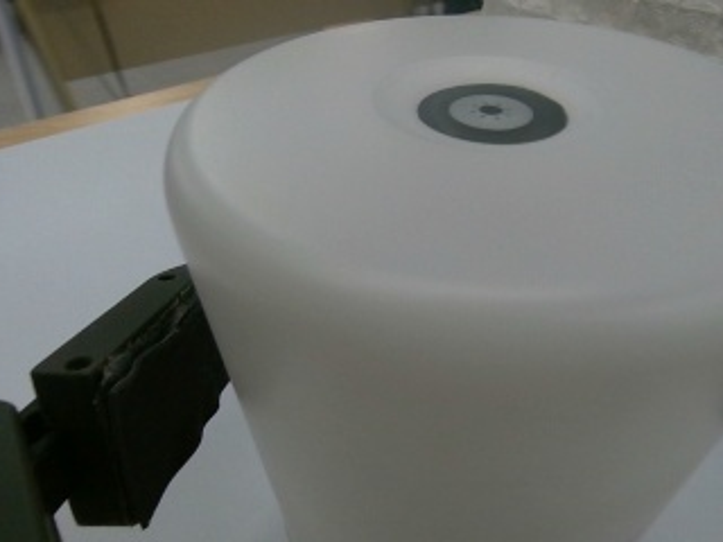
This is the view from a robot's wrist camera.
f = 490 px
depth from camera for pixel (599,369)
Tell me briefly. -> Estimated at 4.6 cm.
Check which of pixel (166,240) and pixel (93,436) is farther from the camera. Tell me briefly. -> It's pixel (166,240).
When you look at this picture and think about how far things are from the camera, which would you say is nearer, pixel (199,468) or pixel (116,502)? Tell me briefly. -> It looks like pixel (116,502) is nearer.
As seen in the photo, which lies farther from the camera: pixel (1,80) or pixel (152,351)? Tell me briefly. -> pixel (1,80)
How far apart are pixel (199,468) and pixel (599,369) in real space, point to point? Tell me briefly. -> The distance is about 14.6 cm.
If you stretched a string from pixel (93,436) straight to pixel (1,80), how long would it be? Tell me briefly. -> Around 269.5 cm, point to point.
